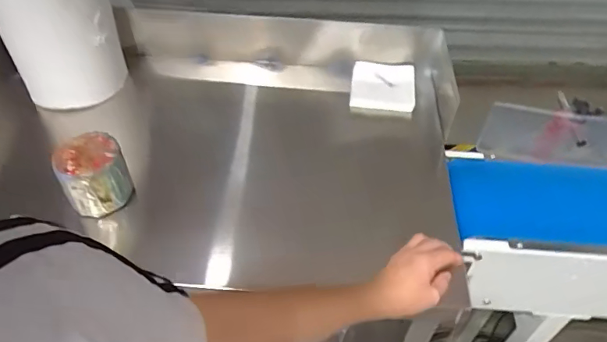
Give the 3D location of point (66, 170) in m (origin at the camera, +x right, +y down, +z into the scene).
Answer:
(-0.310, -0.001, 0.624)

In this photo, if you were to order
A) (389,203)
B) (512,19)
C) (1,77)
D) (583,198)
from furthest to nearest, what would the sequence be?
1. (512,19)
2. (389,203)
3. (583,198)
4. (1,77)

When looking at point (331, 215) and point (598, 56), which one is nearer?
point (331, 215)

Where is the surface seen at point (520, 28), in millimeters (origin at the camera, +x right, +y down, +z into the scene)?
(1012, -663, 2217)

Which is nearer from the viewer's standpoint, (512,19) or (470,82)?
(512,19)

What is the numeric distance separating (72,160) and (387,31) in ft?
2.021

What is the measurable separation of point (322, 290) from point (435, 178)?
55.8 centimetres

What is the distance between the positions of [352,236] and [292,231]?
5.73 inches

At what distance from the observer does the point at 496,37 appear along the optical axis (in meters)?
2.254

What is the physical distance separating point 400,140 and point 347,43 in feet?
0.737

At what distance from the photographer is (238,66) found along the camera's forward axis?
954mm

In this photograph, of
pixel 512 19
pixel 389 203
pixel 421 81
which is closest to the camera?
pixel 421 81

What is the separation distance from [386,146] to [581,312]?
436 millimetres

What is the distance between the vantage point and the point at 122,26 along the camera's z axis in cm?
87.9

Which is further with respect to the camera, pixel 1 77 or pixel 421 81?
pixel 421 81

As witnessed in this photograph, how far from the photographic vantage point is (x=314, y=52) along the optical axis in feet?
3.170

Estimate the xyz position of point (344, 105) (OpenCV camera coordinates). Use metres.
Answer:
(0.076, -0.121, 0.883)

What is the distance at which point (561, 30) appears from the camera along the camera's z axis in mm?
2219

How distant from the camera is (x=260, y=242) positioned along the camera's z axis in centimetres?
118.1

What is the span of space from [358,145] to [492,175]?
248 millimetres

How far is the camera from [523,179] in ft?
2.780

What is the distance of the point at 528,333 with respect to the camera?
2.902 feet

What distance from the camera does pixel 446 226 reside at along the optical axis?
1113mm
